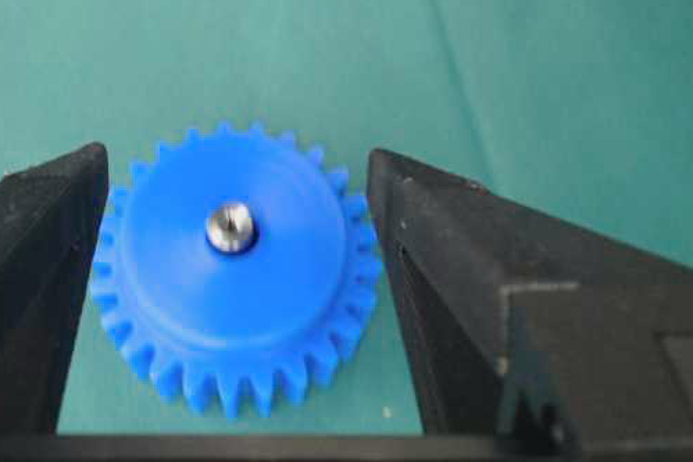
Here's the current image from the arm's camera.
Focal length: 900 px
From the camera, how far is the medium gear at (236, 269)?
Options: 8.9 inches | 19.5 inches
8.9 inches
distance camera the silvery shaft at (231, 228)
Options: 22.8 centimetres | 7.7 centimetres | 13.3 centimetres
22.8 centimetres
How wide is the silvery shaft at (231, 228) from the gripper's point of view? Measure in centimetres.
1.2 centimetres
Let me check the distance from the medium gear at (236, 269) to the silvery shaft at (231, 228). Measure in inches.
0.4 inches
